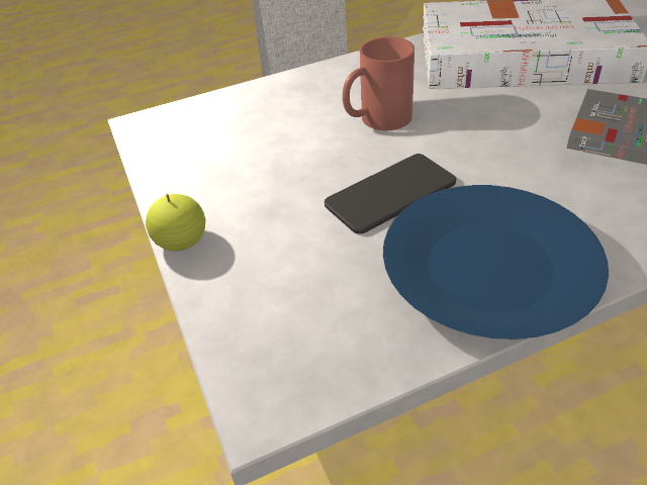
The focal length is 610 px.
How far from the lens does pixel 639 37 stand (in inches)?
33.63

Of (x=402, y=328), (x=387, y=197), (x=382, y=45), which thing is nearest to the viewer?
(x=402, y=328)

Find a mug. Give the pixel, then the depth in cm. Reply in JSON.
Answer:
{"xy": [383, 83], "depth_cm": 77.8}

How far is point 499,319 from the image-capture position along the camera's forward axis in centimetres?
56.7

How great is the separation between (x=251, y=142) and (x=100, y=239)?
1.088 m

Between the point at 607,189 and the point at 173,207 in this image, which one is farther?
the point at 607,189

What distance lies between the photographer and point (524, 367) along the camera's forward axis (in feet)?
4.410

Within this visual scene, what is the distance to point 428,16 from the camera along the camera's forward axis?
0.955 metres

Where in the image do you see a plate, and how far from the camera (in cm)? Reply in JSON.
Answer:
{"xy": [495, 262], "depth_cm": 62.8}

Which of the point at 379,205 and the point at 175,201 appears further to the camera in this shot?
the point at 379,205

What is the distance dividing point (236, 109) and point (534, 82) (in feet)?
1.436

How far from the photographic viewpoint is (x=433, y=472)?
1.185m

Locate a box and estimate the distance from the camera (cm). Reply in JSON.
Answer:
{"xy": [532, 43], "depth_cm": 86.4}

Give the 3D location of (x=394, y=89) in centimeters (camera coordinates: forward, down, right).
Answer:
(78.4, -19.8, 9.2)

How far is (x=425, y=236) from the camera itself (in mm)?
656

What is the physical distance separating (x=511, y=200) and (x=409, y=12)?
2.308 meters

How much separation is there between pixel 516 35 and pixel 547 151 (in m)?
0.221

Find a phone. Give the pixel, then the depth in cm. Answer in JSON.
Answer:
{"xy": [387, 193], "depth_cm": 71.5}

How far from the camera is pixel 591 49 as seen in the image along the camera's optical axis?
0.841 m

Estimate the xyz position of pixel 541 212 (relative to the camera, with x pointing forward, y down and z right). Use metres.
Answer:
(0.660, -0.032, 0.237)

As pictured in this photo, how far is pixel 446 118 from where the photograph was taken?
83.8 cm
